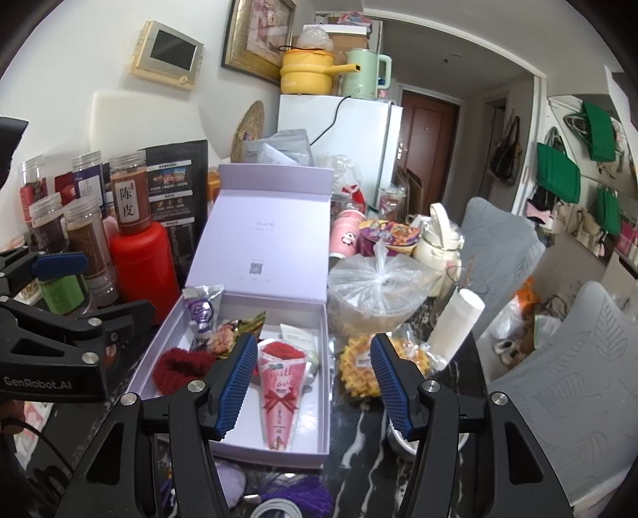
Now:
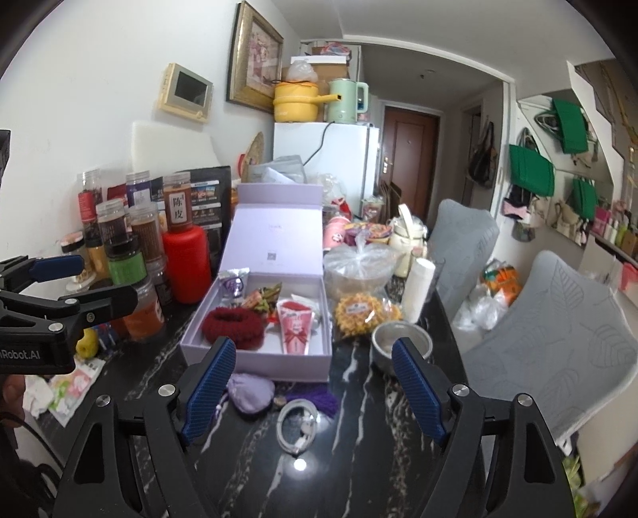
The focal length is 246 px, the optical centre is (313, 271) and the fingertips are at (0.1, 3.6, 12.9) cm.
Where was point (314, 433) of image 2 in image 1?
out of view
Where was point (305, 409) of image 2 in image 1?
[285, 512]
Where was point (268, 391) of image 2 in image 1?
[236, 487]
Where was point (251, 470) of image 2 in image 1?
out of view
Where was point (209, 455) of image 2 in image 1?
out of view
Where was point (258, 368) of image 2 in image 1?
[223, 452]
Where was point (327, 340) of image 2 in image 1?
[325, 404]
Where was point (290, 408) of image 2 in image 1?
[266, 509]
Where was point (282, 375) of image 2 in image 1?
[258, 459]
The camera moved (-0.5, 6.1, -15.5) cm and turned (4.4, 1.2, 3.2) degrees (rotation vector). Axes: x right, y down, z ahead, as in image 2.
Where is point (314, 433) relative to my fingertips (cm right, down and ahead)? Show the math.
Match in image 1: out of view, so can't triangulate
Depth ≈ 25.3 cm
Right of the camera ≈ 0.1 cm
Down from the camera ≈ 19.7 cm
From the fingertips = (right, down, depth) - fingertips = (0.1, 19.7, 25.3) - (0.1, 3.6, 12.9) = (0.0, 16.1, 12.4) cm
Between the fingers? no
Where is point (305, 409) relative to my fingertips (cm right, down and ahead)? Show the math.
Match in image 1: (285, 512)
Lens distortion: too large to triangulate
Depth ≈ 28.5 cm
Right of the camera ≈ -1.1 cm
Down from the camera ≈ 17.9 cm
From the fingertips = (right, down, depth) - fingertips = (-1.1, 17.9, 28.5) - (0.1, 3.6, 12.9) = (-1.2, 14.3, 15.6) cm
Between the fingers? no
